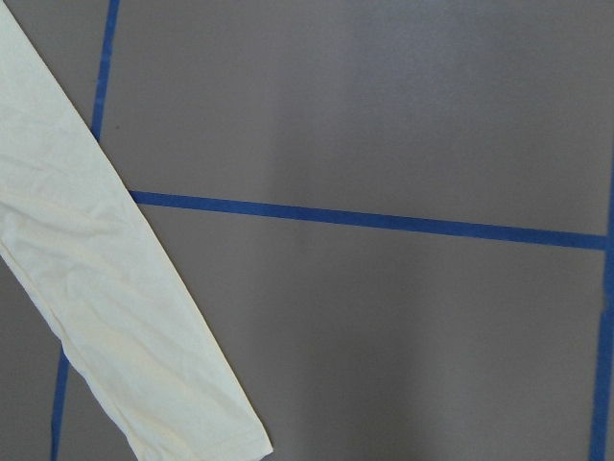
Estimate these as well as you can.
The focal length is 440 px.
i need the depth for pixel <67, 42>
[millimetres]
388 millimetres.
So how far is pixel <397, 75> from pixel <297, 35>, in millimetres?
86 millimetres.
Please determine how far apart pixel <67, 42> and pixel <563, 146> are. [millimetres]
411 millimetres.
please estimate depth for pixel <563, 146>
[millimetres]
307 millimetres.
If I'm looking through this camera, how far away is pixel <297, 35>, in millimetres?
349 millimetres.
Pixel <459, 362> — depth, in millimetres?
311 millimetres.
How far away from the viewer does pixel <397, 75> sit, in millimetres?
332 millimetres.
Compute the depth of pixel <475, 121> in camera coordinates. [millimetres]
319 millimetres.
